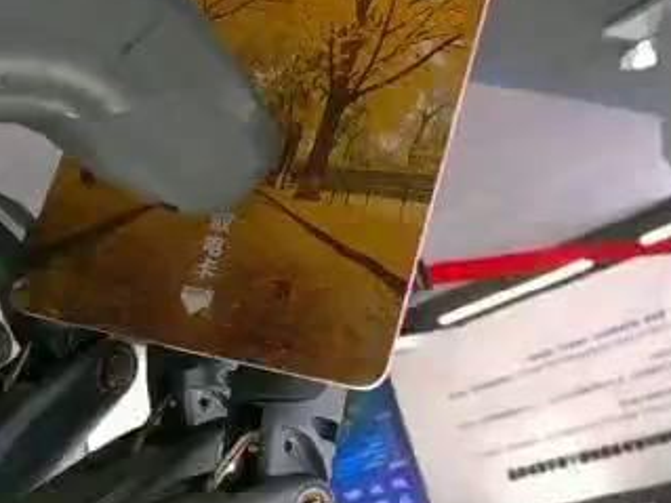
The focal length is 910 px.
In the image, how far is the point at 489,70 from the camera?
10.979ft

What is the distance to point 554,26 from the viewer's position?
3149mm

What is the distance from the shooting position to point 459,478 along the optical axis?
7130 mm

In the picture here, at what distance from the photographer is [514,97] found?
3.703m

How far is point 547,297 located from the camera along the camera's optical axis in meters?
6.962

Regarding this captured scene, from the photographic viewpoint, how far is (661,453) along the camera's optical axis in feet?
21.728

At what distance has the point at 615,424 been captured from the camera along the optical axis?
674.8 cm

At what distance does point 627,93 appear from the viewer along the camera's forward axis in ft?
13.568

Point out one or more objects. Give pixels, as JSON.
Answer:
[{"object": "hotel card", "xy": [285, 102]}]

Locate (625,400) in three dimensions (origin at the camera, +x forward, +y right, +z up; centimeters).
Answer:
(673.4, 207.2, -108.6)
